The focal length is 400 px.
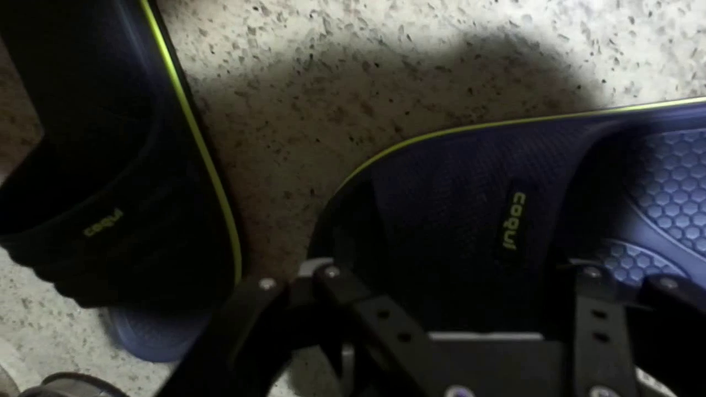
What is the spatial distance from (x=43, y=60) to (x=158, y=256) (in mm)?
117

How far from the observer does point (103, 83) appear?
8.20 inches

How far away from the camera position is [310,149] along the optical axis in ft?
0.750

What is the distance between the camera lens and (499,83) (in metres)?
0.191

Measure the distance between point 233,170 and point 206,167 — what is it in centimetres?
2.1

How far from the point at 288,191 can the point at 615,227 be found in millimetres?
173

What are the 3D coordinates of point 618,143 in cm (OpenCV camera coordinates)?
(11.7, -2.5, 18.0)

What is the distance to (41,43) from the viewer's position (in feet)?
0.676

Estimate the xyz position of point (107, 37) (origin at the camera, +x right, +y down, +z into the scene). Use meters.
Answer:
(-0.122, -0.080, 0.199)

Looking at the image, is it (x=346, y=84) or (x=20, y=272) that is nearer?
(x=346, y=84)

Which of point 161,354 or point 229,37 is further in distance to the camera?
point 161,354

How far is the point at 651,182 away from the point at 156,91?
0.242m

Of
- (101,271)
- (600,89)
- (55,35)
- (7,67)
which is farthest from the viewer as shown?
(7,67)

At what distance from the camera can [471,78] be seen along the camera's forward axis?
0.635ft

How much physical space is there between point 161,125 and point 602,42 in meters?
0.211

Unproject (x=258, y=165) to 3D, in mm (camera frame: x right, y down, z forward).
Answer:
(-58, -20, 241)

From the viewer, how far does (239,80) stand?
0.733ft

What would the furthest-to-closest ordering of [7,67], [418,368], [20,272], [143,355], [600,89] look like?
1. [20,272]
2. [143,355]
3. [7,67]
4. [600,89]
5. [418,368]

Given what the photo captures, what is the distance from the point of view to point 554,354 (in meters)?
0.091

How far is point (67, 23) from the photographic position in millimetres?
200

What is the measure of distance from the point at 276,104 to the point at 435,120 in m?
0.087

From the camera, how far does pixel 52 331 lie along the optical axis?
0.353 m

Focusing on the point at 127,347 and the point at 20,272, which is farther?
the point at 20,272
